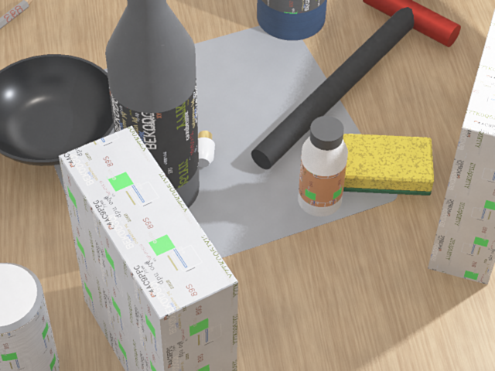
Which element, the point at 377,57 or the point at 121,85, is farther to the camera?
the point at 377,57

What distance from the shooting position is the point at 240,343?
3.325 ft

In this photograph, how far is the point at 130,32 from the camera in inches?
36.74

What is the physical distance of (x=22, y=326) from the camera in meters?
0.885

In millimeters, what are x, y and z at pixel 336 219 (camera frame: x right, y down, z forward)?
(85, 32, 1099)

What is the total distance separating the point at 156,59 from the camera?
941 millimetres

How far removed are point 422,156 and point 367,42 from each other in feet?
0.532

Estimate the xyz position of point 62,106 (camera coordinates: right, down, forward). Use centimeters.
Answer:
(-18.9, -8.1, 117.8)

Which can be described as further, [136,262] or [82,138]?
[82,138]

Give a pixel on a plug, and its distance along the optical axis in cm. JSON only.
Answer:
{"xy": [206, 148], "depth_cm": 112.4}

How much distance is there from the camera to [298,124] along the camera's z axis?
114.1 centimetres

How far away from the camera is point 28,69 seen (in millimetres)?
1175

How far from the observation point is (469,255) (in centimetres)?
103.0

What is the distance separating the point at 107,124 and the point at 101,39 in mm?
141

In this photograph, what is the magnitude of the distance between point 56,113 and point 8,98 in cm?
5.0

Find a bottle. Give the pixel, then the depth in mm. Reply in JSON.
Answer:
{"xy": [322, 168], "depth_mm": 1043}

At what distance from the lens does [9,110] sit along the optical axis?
45.86 inches

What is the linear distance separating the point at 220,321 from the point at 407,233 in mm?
310
